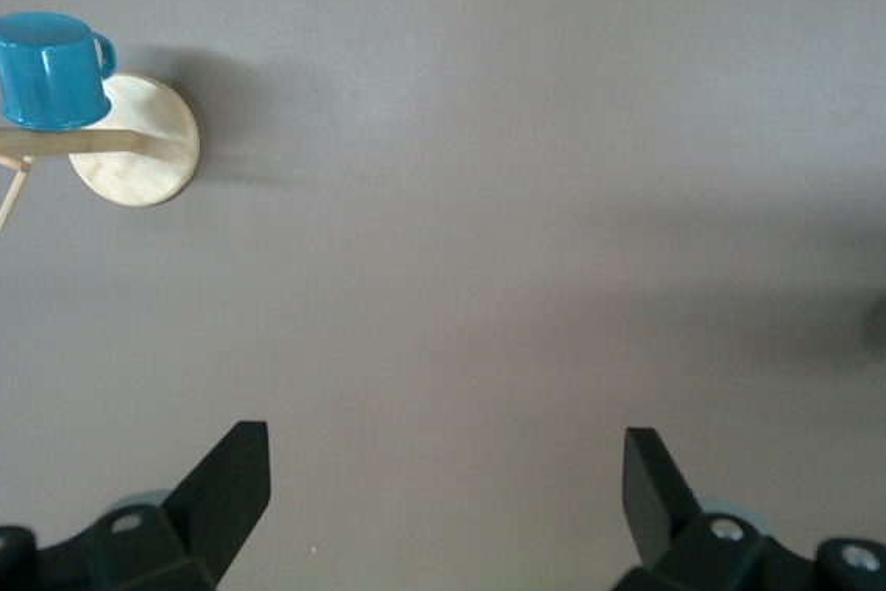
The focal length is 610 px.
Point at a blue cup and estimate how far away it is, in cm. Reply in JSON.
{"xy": [52, 74], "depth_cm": 44.1}
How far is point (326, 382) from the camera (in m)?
0.642
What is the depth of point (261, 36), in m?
0.586
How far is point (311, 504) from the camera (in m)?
0.666
